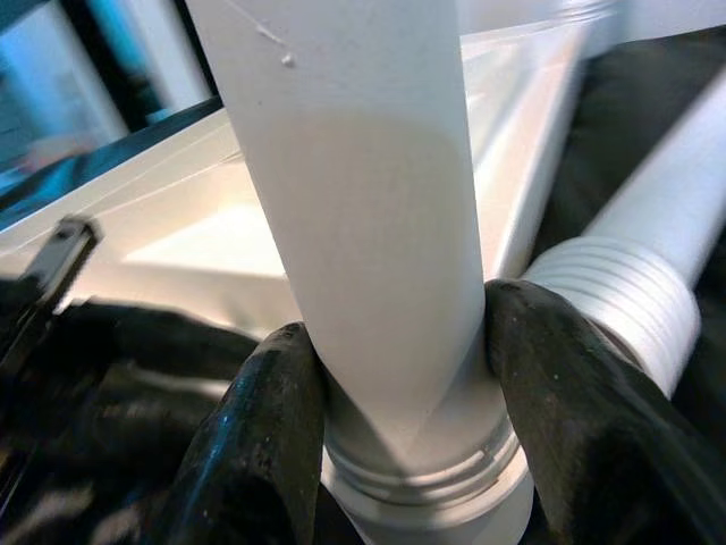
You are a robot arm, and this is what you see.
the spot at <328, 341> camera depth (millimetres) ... 80
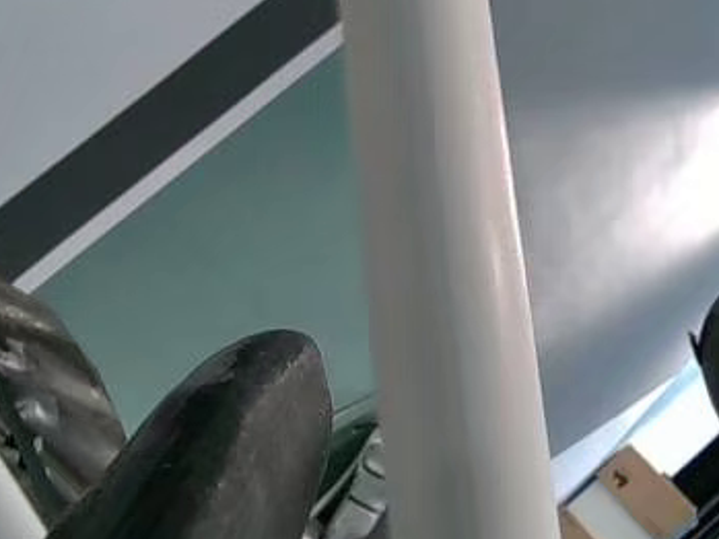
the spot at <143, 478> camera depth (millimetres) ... 69
